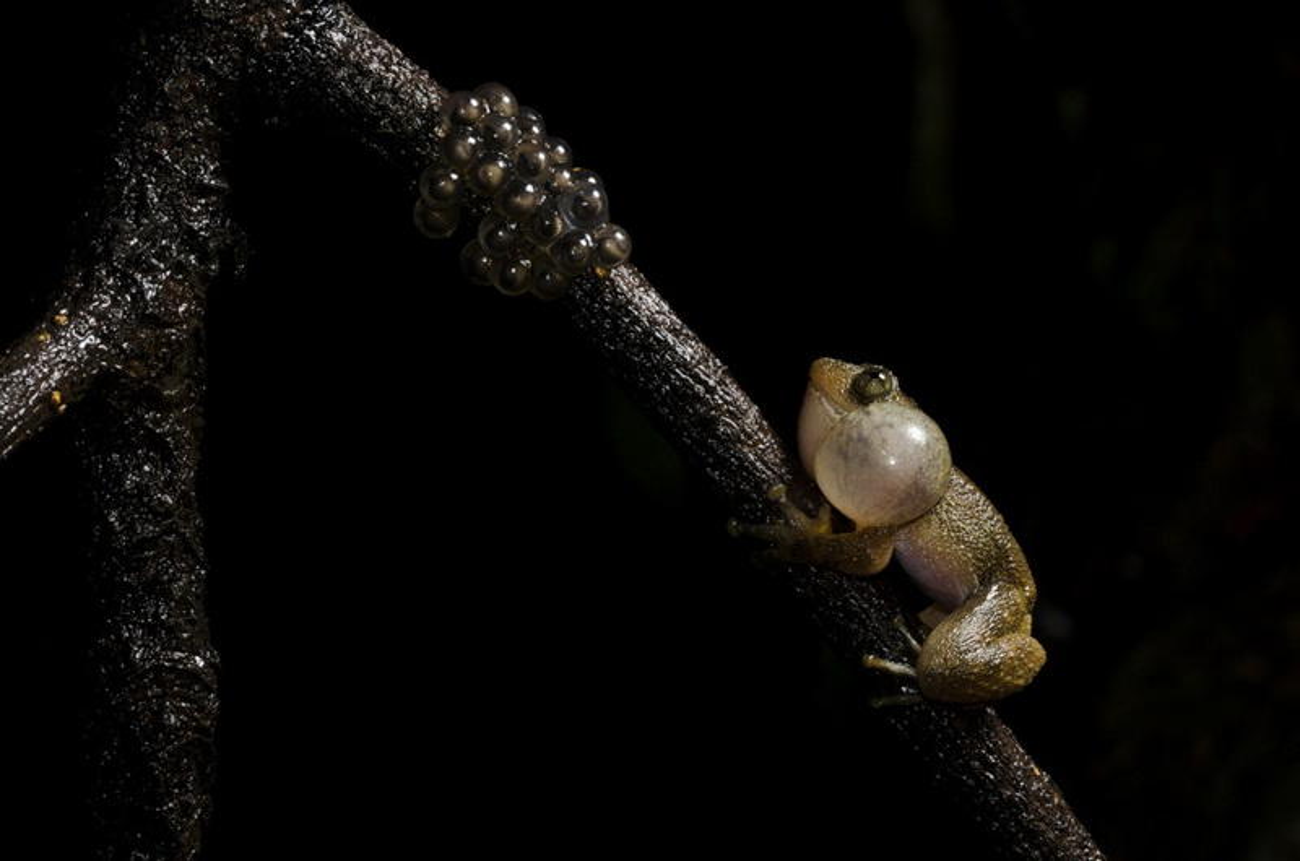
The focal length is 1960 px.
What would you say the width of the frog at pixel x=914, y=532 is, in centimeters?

1.1 cm

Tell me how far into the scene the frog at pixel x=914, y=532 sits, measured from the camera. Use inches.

5.3 in

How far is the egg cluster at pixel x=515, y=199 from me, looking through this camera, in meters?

0.126 m

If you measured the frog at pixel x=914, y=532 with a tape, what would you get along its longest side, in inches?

1.0 in

